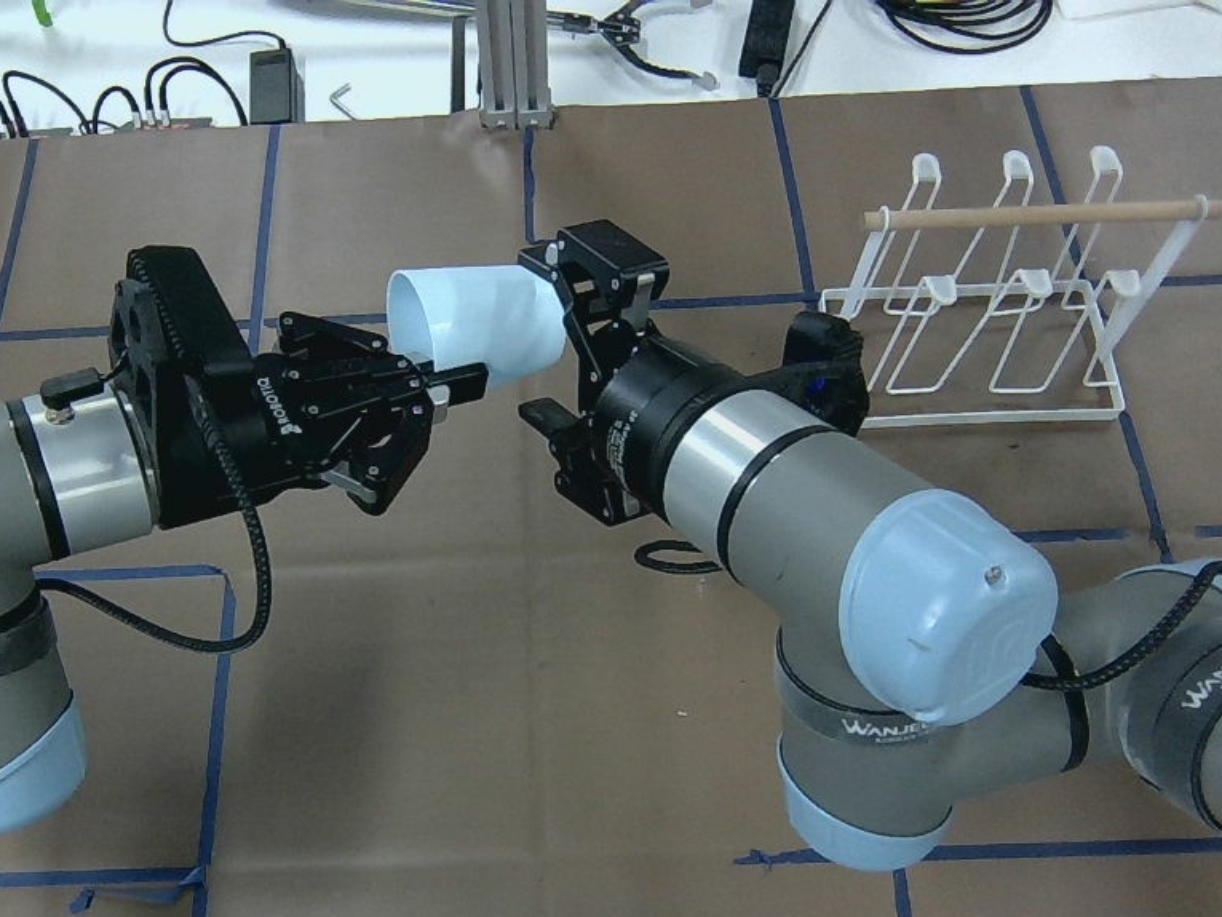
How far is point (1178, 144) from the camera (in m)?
1.024
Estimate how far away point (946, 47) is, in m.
1.197
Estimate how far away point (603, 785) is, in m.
0.807
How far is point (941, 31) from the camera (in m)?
1.205
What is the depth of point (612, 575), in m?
0.872
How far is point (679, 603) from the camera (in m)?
0.863
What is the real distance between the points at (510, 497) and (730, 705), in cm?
24.2
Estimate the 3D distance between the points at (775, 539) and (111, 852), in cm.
58.1
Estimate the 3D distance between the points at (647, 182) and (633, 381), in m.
0.600
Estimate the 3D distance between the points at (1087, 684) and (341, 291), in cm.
72.7
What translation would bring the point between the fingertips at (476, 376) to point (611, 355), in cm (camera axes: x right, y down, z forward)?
6.7, 0.0, -5.9
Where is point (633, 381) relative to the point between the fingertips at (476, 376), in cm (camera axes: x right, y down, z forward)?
7.4, 1.9, -9.4
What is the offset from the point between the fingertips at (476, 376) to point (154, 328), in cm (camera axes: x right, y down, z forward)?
-13.0, 0.5, -14.0
